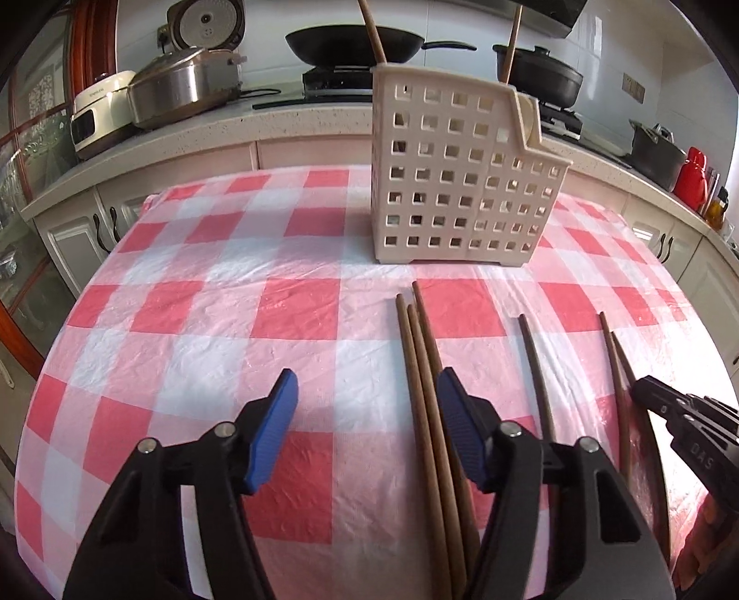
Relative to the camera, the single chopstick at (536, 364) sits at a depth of 16 centimetres.
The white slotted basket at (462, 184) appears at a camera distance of 18 centimetres.
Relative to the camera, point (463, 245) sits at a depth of 22 centimetres.
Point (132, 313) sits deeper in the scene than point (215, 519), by 14 centimetres.
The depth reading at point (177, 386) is 14 centimetres.
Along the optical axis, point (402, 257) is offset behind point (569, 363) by 6 centimetres.
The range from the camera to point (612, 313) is 20 centimetres.
